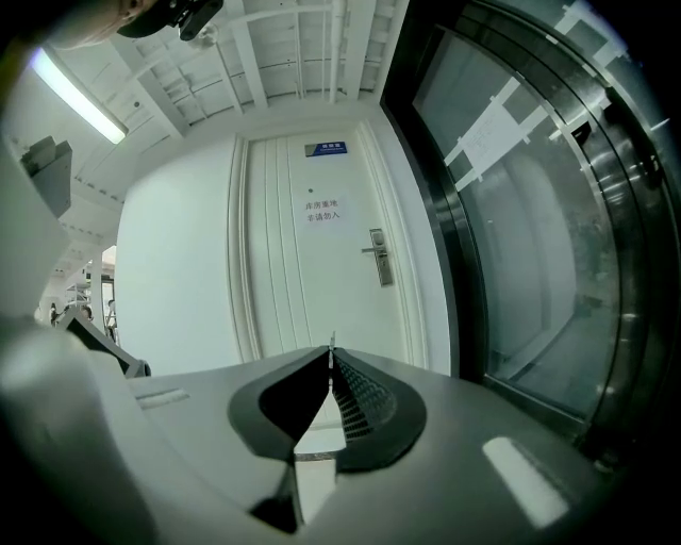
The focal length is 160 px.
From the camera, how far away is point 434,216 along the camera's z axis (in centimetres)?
86.8

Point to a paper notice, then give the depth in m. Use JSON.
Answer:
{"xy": [321, 210], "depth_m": 0.914}

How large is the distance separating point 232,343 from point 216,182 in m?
1.045

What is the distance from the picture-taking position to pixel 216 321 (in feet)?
2.496

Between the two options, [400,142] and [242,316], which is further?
[400,142]

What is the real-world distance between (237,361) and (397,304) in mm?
956

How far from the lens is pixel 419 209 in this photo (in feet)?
3.011

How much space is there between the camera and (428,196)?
88.1 cm

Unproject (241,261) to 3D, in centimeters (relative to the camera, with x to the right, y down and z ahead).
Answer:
(-55.4, -4.8, 82.6)

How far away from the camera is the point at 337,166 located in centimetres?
95.8

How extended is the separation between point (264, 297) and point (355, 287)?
1.666 ft

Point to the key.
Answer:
(331, 344)

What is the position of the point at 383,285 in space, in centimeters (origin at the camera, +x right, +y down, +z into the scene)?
(24.7, 9.0, 87.5)

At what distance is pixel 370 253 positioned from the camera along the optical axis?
894mm

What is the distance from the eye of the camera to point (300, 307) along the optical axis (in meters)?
0.840

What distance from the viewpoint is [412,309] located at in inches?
32.69

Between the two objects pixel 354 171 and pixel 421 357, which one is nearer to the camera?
pixel 421 357

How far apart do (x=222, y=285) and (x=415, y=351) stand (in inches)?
45.19

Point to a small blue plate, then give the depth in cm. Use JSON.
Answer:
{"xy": [327, 148], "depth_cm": 97.5}
